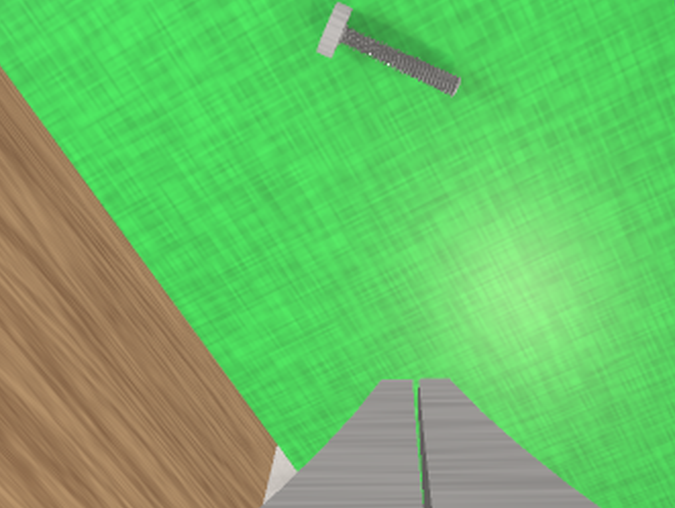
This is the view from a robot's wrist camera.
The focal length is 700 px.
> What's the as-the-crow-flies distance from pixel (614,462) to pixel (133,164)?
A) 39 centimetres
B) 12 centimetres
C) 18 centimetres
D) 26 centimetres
A)
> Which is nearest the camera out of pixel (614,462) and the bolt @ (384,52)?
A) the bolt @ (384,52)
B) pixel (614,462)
A)
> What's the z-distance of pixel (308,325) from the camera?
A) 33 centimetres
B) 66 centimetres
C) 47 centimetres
C)
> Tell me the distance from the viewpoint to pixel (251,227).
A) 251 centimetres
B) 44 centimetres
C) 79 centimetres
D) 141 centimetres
B)
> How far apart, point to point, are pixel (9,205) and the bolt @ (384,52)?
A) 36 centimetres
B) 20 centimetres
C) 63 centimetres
C)
